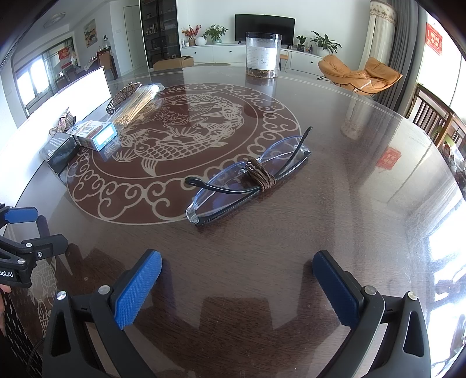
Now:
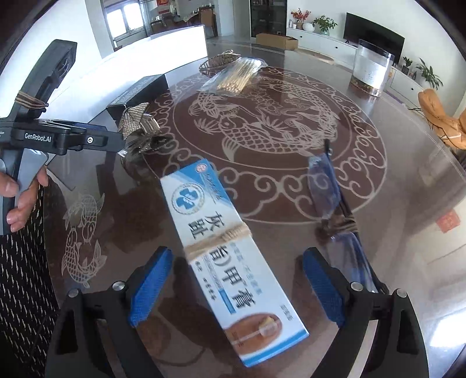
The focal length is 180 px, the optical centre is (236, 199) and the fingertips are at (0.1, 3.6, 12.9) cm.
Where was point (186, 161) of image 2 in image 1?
[115, 192]
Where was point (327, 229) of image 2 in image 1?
[262, 195]
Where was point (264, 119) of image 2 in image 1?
[173, 132]
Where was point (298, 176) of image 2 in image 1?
[219, 164]
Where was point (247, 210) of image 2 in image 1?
[183, 210]
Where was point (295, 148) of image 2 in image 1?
[208, 144]
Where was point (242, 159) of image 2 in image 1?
[163, 171]
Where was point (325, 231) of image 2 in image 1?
[261, 198]
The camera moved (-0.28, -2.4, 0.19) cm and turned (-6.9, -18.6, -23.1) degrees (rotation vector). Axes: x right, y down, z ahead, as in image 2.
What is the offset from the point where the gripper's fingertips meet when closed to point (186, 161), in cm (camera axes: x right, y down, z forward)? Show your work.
Match in image 1: (115, 192)
Lens distortion: too large to triangulate
Depth by eye: about 17.1 cm
Right of the camera: about -4.9 cm
Down from the camera: about -3.8 cm
Offset = (right, down, depth) - fingertips = (-4.9, -3.8, 17.1) - (0.1, 3.6, 12.9) = (-5.0, -7.4, 4.2) cm
Would closing now pinch that exact spot? no
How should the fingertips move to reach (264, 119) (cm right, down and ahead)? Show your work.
Match in image 1: (173, 132)
Lens distortion: too large to triangulate
Depth by eye: about 19.8 cm
Right of the camera: about 3.4 cm
Down from the camera: about -9.5 cm
Offset = (right, down, depth) - fingertips = (3.4, -9.5, 19.8) - (0.1, 3.6, 12.9) = (3.3, -13.1, 6.9) cm
Would closing now pinch that exact spot? no
